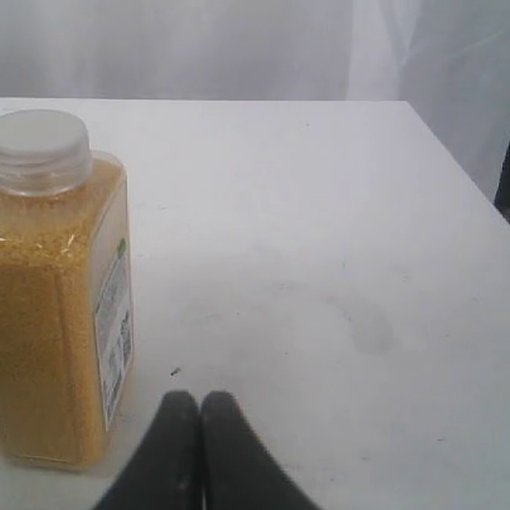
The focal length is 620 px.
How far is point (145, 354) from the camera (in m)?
0.372
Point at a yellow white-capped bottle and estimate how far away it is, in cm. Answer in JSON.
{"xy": [39, 316], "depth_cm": 24.5}
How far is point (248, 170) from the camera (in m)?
0.566
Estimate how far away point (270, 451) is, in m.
0.318
